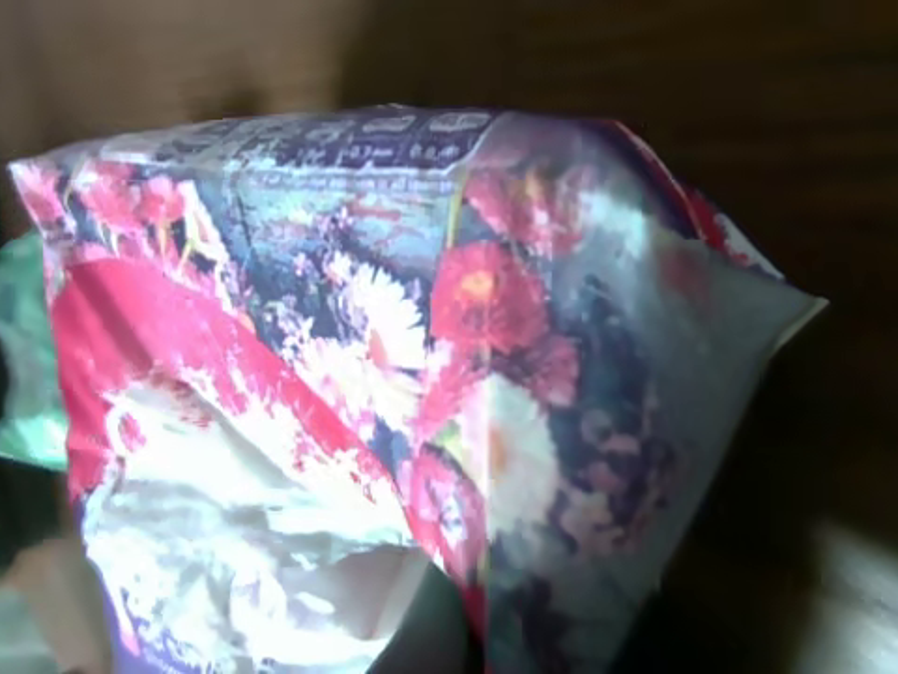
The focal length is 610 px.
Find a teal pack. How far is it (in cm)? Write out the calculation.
Location: (25, 439)
Opposite edges: (6, 246), (27, 462)
Apparent size = sqrt((27 - 6)^2 + (462 - 246)^2) = 217 px
Physical size ≈ 9.7 cm
Distance from the camera = focal length * physical size / apparent size = 610 * 9.7 / 217 = 27.3 cm
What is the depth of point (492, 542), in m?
0.068
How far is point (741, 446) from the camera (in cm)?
9.5
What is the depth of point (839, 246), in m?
0.081
